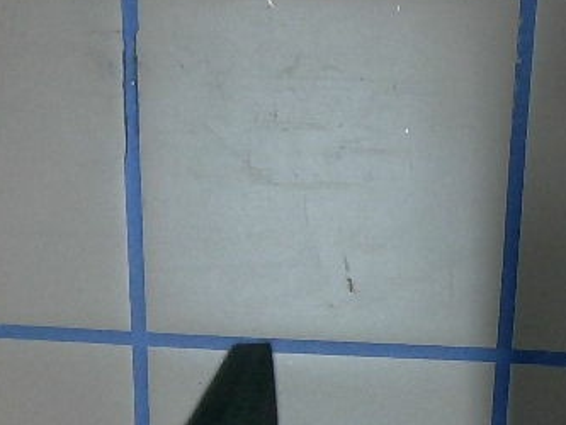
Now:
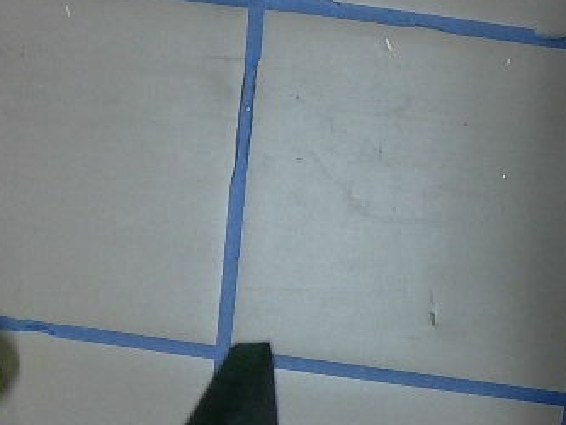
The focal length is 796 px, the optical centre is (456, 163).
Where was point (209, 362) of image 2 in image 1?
[128, 349]
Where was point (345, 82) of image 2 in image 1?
[230, 46]
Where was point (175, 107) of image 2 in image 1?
[57, 89]
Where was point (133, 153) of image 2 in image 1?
[20, 141]
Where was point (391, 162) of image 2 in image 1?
[288, 126]
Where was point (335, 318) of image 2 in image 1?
[250, 293]
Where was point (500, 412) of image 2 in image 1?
[431, 374]
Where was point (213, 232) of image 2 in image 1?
[113, 214]
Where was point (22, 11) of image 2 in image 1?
out of view
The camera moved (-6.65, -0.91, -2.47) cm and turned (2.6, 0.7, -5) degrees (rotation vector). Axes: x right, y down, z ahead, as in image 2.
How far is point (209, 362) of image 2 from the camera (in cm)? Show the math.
Same point in image 1: (128, 349)
Lens distortion: small
Without the rotation = (128, 349) rotated by (-2.6, -0.7, 5) degrees = (96, 358)
Disparity in x = 96 − 209 = -113 px
Pixels from centre = 96 − 456 = -360 px
Depth = (focal length × move right − pixels from centre × move ahead) ÷ disparity = (796 × (-6.65) − (-360) × (-2.47)) ÷ (-113) = (-5293.4 − 889.2) ÷ (-113) = -6182.6 ÷ (-113) = 54.7 cm
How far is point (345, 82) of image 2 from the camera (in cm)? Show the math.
Same point in image 1: (230, 46)
Lens distortion: small
Without the rotation = (230, 46) rotated by (-2.6, -0.7, 5) degrees = (230, 63)
Disparity in x = 230 − 345 = -115 px
Pixels from centre = 230 − 456 = -226 px
Depth = (focal length × move right − pixels from centre × move ahead) ÷ disparity = (796 × (-6.65) − (-226) × (-2.47)) ÷ (-115) = (-5293.4 − 558.22) ÷ (-115) = -5851.62 ÷ (-115) = 50.9 cm
